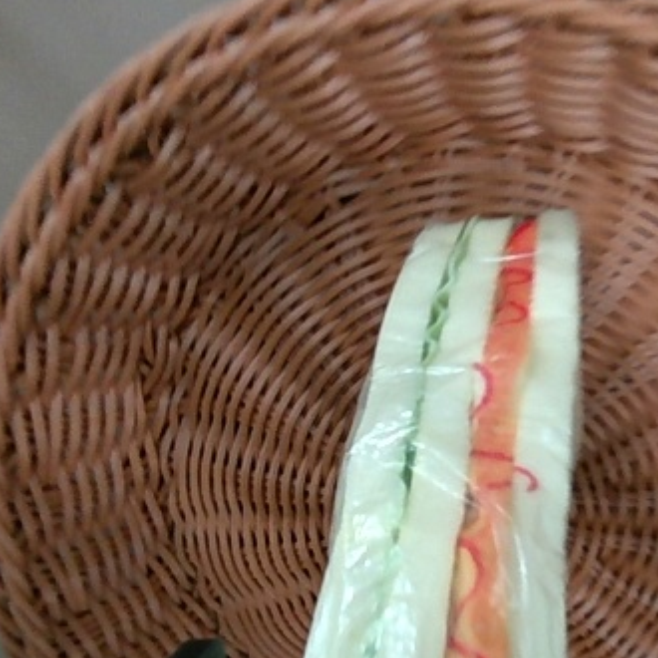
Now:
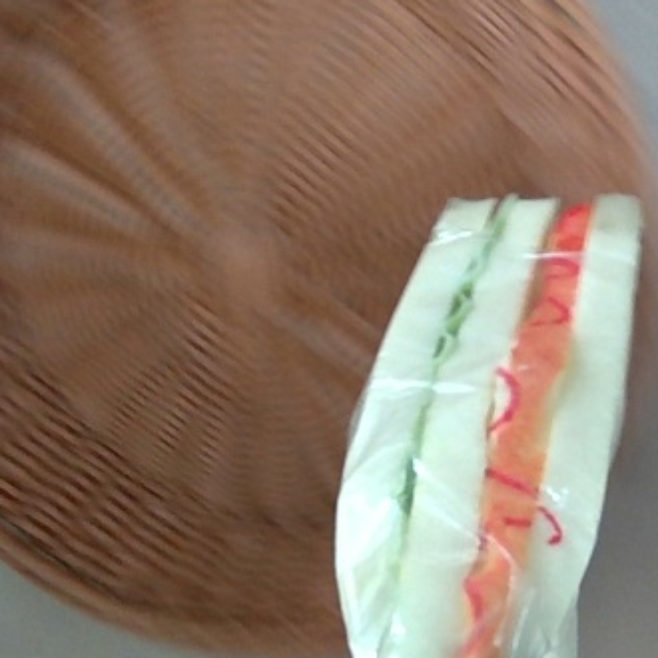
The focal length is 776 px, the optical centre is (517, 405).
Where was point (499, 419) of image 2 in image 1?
moved
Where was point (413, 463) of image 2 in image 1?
moved
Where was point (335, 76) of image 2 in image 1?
[624, 309]
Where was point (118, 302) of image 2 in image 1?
[310, 521]
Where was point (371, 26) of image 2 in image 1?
out of view
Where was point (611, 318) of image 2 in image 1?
moved
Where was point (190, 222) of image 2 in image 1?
hidden
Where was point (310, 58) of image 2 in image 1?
[597, 286]
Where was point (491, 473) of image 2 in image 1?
moved
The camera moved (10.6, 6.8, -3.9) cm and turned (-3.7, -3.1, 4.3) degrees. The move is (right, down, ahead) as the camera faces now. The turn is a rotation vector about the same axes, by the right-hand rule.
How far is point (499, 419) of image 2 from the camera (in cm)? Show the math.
In image 1: it moved, so can't triangulate
Depth by eye ~ 14.0 cm
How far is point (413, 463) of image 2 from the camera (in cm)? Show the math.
In image 1: it moved, so can't triangulate
Depth by eye ~ 13.7 cm
